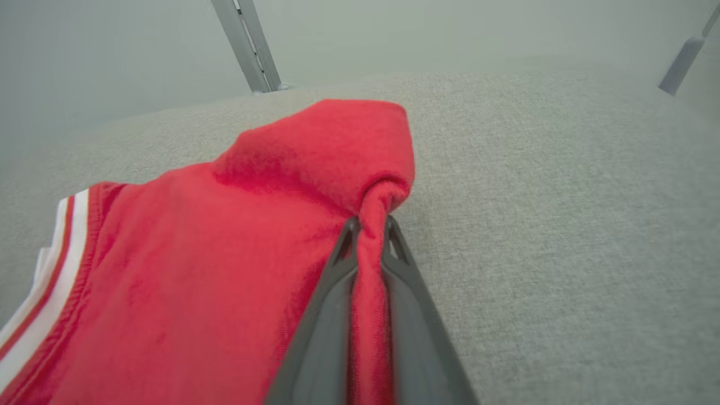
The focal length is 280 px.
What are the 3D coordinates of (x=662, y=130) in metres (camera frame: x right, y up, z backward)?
(0.223, 0.054, -0.195)

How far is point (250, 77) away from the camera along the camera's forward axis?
2.039ft

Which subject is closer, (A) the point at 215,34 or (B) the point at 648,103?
(B) the point at 648,103

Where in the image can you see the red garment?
[235, 241]

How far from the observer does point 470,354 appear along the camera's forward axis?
0.116 meters

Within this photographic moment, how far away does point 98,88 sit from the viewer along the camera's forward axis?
0.612 m

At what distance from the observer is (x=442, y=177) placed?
0.602 feet

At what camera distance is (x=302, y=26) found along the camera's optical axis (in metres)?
0.552

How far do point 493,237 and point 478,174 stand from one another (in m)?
0.049

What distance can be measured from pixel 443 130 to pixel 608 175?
4.30 inches

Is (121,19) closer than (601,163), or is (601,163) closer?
(601,163)

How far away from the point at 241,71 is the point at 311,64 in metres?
0.156

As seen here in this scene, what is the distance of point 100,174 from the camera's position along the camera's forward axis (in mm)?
240

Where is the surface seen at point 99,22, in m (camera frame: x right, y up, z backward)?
(-0.512, 0.356, -0.515)

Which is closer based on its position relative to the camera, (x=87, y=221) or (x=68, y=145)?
(x=87, y=221)

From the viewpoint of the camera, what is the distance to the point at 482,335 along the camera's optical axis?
4.72 inches

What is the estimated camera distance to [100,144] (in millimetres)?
290

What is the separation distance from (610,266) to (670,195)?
7.3cm
